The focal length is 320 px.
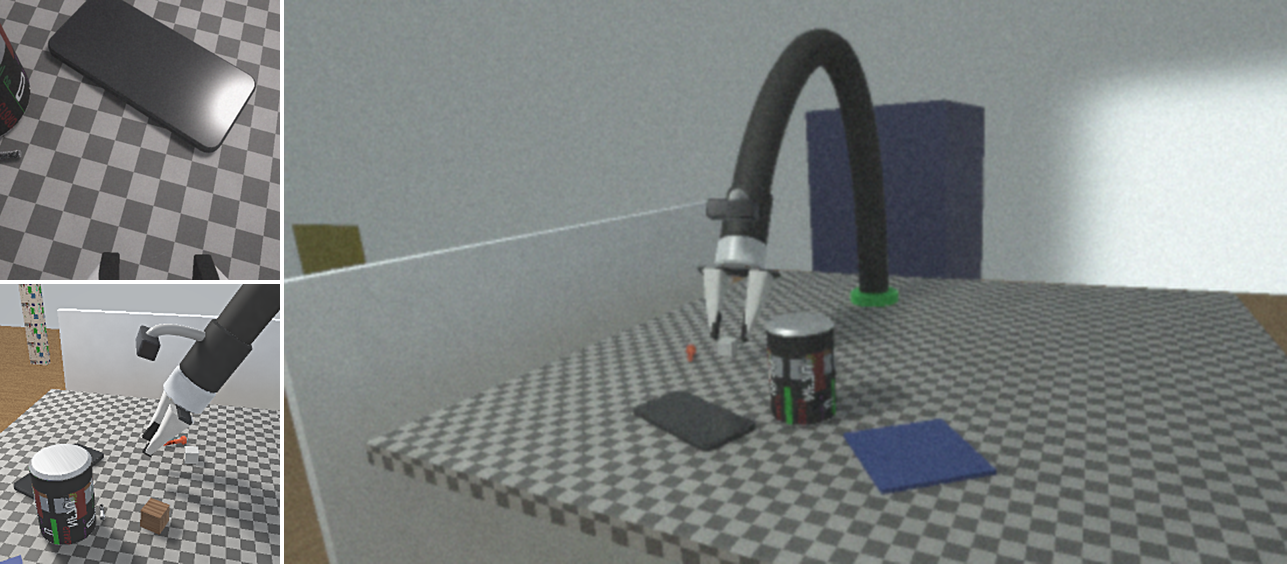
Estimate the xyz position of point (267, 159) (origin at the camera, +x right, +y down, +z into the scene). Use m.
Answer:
(0.090, 0.013, 0.223)

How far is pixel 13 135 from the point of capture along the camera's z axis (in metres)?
0.22

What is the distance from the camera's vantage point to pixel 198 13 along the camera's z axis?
26.2 centimetres

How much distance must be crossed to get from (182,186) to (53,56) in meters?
0.14

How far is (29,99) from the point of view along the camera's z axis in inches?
8.69

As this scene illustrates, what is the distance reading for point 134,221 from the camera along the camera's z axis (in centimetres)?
20.3

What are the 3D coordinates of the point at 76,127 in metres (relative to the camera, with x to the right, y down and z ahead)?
(-0.045, -0.009, 0.222)

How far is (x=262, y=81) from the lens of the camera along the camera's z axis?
0.801 feet

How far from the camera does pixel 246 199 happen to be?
8.35 inches

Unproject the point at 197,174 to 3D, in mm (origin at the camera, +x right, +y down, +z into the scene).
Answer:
(39, 24, 216)

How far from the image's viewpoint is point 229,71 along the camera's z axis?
0.24 m

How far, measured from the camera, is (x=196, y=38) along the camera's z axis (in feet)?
0.83

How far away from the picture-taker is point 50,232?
0.20 metres
